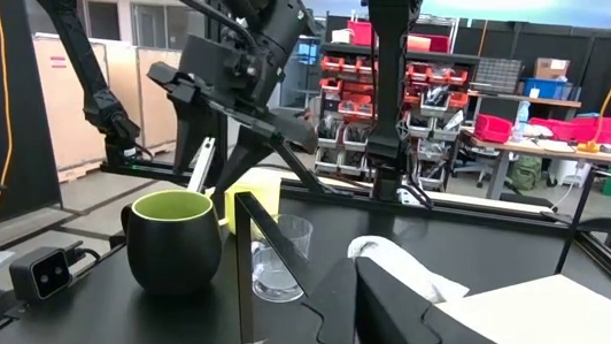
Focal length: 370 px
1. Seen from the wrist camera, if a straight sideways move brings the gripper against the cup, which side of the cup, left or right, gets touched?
right
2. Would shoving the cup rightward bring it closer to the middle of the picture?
yes
